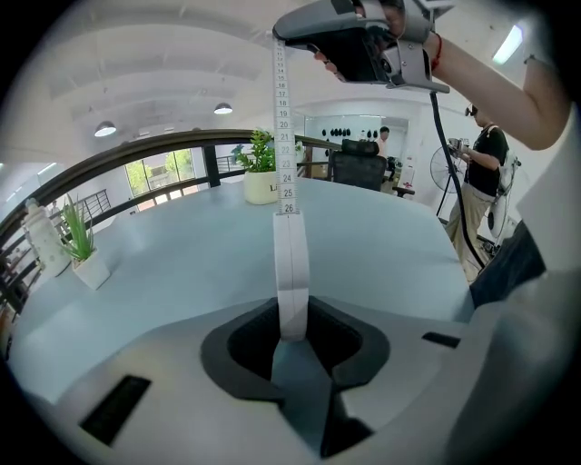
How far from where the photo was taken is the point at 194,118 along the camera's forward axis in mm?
3388

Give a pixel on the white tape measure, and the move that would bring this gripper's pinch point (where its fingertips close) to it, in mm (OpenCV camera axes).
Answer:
(291,301), offset (-7, -7, -24)

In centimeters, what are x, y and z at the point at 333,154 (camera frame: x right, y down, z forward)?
(42.4, -76.9, 123.1)

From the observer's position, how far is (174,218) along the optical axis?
27.8 centimetres

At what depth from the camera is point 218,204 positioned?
13.64 inches

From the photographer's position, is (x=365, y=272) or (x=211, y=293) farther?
(x=365, y=272)

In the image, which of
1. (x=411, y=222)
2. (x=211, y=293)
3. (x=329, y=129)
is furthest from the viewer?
(x=329, y=129)

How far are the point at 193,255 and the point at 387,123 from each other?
4.959 m

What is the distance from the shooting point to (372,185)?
1112 millimetres

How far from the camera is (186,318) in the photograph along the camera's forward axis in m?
0.093

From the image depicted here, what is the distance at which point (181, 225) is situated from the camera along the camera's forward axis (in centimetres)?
24.5

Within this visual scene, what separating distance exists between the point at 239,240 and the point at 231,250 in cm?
2.5

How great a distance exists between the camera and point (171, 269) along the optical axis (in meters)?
0.142

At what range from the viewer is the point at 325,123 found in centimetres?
366.7

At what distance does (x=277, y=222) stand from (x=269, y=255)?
0.092m

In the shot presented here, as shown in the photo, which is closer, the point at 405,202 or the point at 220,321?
the point at 220,321

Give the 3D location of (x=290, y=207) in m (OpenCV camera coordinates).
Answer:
(0.000, -0.017, 0.093)

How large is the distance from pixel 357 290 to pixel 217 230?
23.1cm
